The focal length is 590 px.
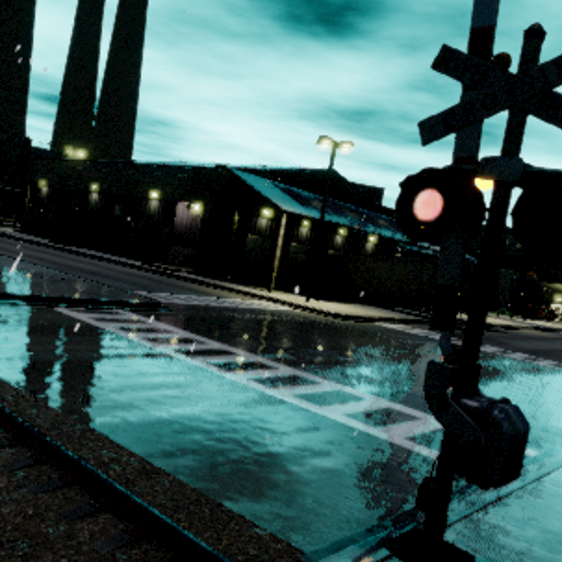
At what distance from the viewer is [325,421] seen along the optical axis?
1107 centimetres

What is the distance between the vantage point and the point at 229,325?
71.9ft

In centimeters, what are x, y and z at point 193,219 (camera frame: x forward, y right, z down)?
(4729, -690, -468)

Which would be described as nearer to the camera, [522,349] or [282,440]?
[282,440]

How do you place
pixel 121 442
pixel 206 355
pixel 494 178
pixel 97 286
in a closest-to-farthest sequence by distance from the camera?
pixel 494 178 → pixel 121 442 → pixel 206 355 → pixel 97 286

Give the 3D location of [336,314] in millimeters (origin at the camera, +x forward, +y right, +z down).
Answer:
(32060, 3019, 1917)

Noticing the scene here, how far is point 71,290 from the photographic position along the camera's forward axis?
22.1 m

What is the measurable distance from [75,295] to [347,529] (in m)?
16.2

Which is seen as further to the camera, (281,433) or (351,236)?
(351,236)

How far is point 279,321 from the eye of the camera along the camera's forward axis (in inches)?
1018

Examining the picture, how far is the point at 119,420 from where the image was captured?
9144 millimetres

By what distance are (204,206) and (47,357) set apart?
32.1 meters

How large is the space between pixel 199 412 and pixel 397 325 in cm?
2536

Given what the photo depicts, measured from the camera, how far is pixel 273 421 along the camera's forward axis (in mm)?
10479

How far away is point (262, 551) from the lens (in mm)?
5628

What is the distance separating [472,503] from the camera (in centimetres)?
738

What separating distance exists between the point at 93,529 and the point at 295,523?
2.28m

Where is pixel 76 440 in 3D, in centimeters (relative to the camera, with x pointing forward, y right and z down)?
(773, -268, 212)

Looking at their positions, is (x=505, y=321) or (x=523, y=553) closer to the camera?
(x=523, y=553)

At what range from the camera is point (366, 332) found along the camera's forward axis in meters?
27.5

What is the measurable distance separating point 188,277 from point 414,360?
21.7 meters

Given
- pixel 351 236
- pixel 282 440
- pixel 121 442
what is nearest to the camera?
pixel 121 442

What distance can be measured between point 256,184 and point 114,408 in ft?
109
